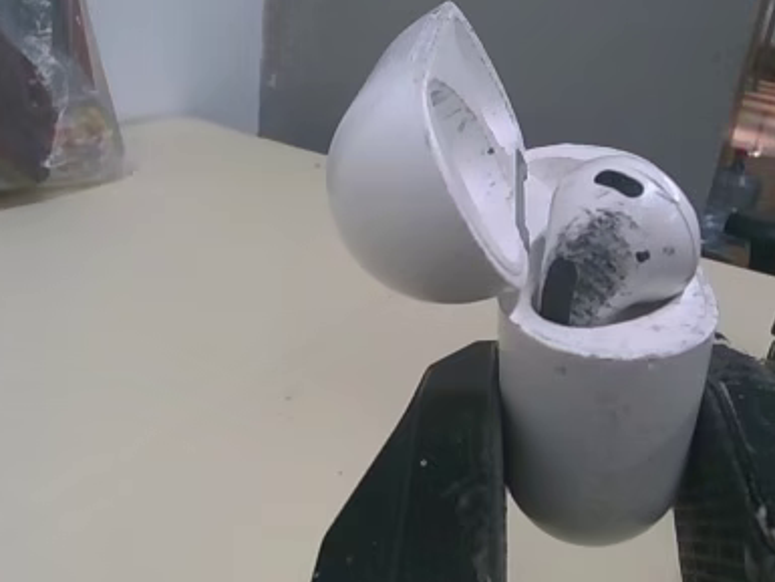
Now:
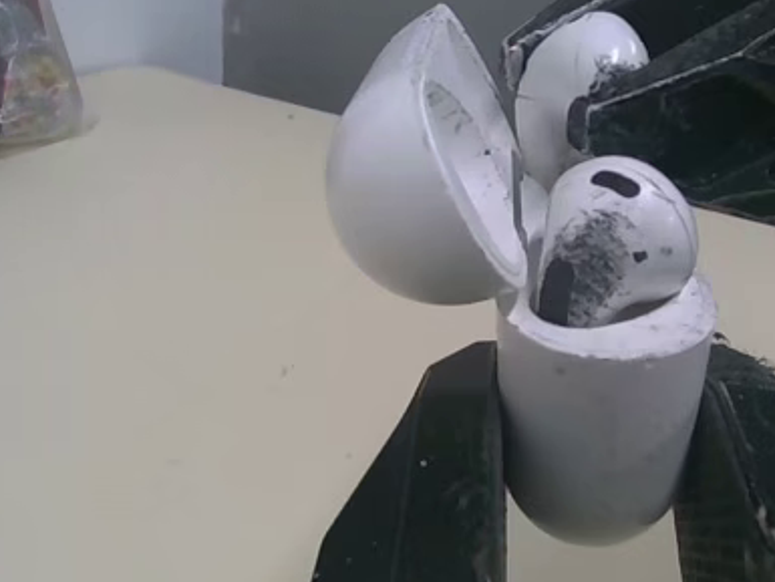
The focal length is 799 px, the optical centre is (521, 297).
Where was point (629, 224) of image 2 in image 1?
moved
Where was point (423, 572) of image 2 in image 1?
on the gripper
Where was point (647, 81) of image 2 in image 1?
moved
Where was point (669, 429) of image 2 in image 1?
on the gripper
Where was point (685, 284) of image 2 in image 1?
on the gripper
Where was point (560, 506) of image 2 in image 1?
on the gripper
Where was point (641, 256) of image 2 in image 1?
moved
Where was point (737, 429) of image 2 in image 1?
on the gripper
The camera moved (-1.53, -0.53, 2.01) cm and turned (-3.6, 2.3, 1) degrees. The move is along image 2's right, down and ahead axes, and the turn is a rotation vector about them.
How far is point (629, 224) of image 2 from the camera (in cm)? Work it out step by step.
Same point in image 1: it moved, so can't triangulate
Estimated depth ≈ 6.8 cm
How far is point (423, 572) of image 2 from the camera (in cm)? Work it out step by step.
Same point in image 1: it moves with the camera, so can't triangulate
Estimated depth ≈ 6.0 cm
